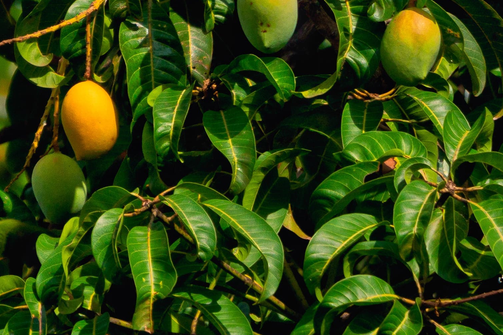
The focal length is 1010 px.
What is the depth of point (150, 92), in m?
1.283
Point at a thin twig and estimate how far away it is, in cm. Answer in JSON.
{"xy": [85, 13], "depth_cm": 114.7}
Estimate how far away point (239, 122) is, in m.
1.269
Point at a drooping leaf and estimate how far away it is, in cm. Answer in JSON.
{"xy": [149, 271], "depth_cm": 114.6}
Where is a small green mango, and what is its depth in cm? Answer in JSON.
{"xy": [267, 8], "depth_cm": 118.1}
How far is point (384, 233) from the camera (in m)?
1.232
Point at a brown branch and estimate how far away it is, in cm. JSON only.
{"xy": [229, 267], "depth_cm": 126.3}
